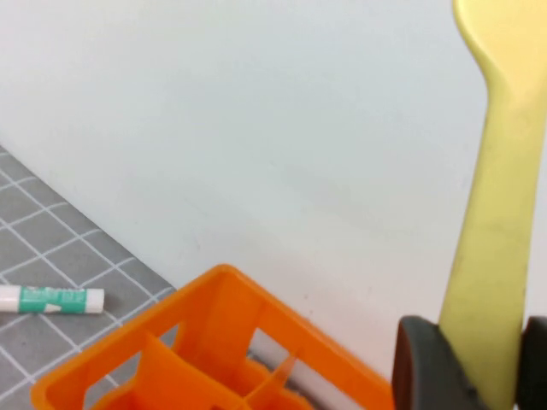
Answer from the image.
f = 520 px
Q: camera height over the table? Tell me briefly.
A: The camera is at 34.1 centimetres.
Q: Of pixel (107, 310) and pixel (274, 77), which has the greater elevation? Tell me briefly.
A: Pixel (274, 77) is higher.
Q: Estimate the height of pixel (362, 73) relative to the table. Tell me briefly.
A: Its height is 24.9 centimetres.
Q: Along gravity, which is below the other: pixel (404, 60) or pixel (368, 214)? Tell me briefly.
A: Pixel (368, 214) is lower.
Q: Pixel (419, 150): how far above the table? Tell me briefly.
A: It's 22.2 centimetres up.
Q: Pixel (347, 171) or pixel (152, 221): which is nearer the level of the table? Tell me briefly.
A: Pixel (152, 221) is lower.
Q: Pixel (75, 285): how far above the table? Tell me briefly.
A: It's 0.0 centimetres up.
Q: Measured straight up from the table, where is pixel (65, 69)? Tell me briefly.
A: Its height is 14.8 centimetres.
